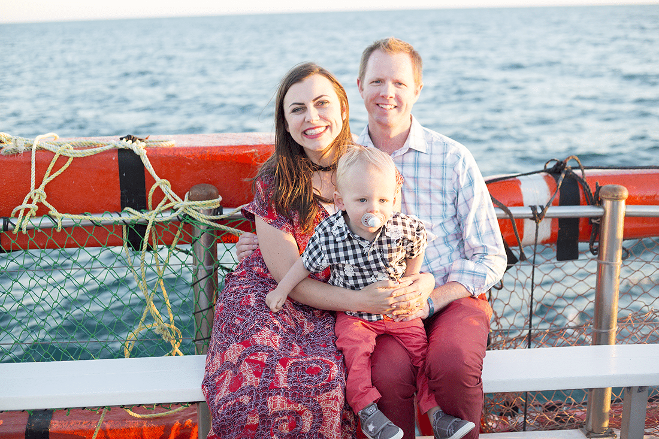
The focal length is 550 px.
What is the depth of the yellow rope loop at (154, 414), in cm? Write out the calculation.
Endpoints: (125, 410), (189, 406)
Actual size ≈ 28.3 cm
Apparent size = √((189 - 125)² + (410 - 406)²) = 64 px
Depth = focal length · actual size / apparent size = 550 · 28.3 / 64 = 243.2 cm
